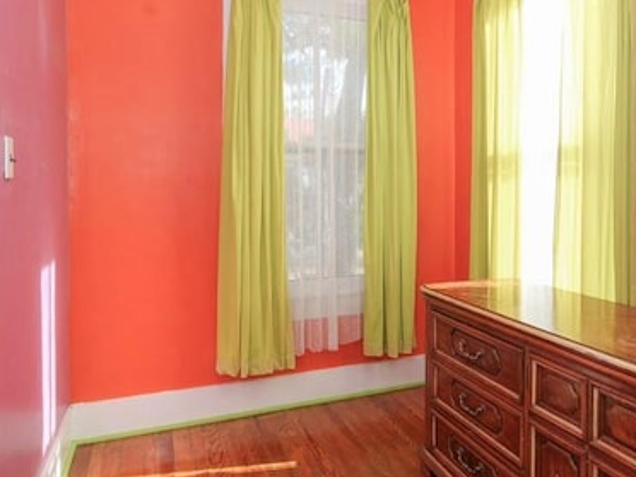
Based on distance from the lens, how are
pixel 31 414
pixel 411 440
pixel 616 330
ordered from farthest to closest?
1. pixel 411 440
2. pixel 31 414
3. pixel 616 330

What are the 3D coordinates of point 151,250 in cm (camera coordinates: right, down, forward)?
(-85, 5, 293)

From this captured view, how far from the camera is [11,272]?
1744mm

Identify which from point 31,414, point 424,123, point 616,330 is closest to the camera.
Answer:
point 616,330

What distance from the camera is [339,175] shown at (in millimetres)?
3055

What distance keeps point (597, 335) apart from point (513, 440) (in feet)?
1.62

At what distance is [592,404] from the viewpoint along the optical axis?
1344 millimetres

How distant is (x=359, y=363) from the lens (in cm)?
326

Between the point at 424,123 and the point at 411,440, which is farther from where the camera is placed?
the point at 424,123

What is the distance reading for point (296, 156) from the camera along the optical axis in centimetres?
298

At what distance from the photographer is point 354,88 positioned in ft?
9.90

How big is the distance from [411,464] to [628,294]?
1229 millimetres

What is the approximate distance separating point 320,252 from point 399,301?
1.83 ft

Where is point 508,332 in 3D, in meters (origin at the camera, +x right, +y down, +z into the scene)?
(0.63, 0.31, 1.68)

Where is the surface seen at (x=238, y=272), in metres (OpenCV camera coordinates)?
(-0.39, 0.17, 2.84)

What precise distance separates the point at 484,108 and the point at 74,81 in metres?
2.10

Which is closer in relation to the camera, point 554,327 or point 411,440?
point 554,327

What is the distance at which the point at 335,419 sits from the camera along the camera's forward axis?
2.95 m

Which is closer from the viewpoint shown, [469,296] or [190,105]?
[469,296]

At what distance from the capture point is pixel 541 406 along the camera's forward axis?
1.55 meters

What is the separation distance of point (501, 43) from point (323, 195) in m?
1.28

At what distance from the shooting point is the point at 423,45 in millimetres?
3205

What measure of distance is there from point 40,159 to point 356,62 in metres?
1.69
